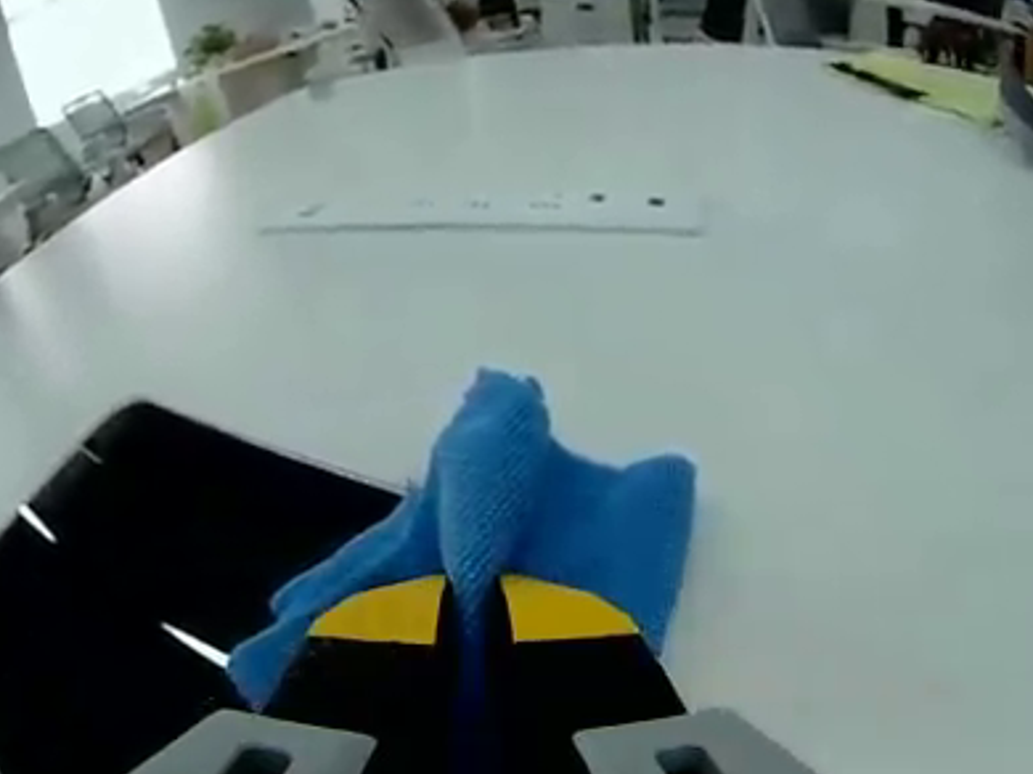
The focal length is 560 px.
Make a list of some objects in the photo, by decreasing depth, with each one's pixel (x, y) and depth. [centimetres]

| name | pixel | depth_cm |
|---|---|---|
| green potted plant | [215, 43] | 339.1 |
| office chair | [101, 133] | 307.1 |
| white power strip | [581, 210] | 29.7 |

